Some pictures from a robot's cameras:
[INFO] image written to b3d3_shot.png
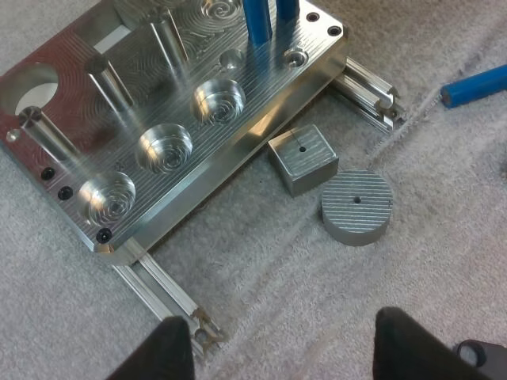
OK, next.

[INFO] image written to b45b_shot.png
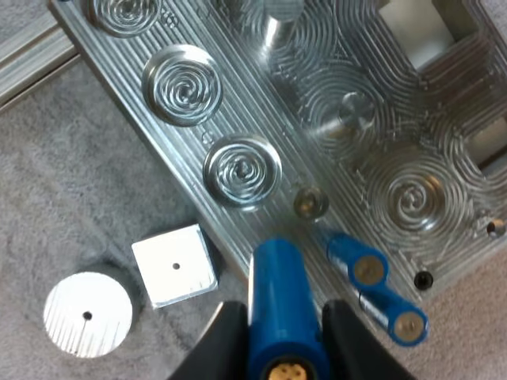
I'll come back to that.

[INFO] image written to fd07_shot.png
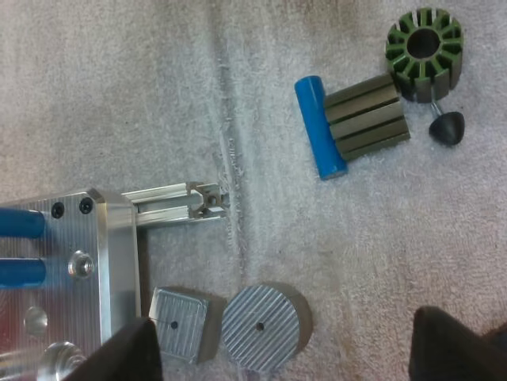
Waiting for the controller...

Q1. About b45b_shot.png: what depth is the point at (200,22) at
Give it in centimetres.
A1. I'd say 24.2 cm.

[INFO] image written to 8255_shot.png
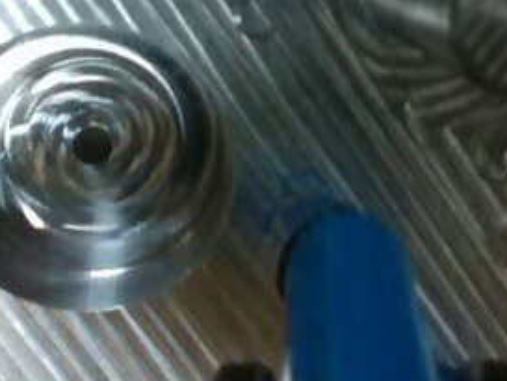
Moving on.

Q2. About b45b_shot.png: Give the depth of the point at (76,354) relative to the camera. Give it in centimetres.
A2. Around 27.6 cm.

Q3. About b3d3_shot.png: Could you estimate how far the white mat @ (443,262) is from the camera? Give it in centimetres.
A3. Looks like 34.1 cm.

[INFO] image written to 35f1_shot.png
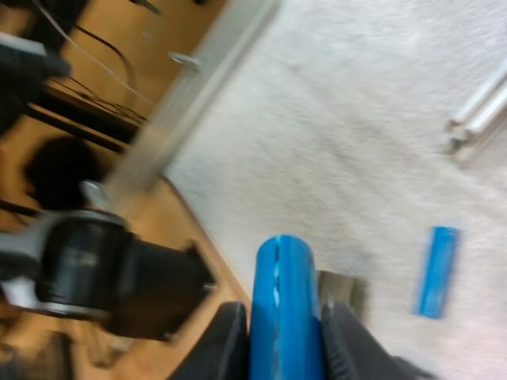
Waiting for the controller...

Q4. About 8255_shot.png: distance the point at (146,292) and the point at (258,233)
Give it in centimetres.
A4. The distance is about 1.8 cm.

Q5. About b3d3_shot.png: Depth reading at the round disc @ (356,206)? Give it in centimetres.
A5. About 33.6 cm from the camera.

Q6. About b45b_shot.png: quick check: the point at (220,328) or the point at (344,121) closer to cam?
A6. The point at (220,328).

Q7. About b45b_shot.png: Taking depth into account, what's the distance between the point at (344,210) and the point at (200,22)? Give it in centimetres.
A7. I'd say 12.0 cm.

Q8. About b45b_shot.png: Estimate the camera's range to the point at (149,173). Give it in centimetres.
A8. Approximately 30.1 cm.

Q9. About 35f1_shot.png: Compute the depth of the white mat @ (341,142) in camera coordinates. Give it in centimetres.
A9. Depth: 45.0 cm.

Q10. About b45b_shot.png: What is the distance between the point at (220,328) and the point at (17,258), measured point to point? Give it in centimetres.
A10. The distance is about 25.1 cm.

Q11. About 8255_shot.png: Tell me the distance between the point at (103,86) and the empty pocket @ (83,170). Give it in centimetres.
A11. Looks like 1.4 cm.

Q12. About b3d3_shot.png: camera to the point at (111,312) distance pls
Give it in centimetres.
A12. Around 35.5 cm.

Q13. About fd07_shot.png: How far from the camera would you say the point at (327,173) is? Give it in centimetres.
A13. Close to 29.5 cm.

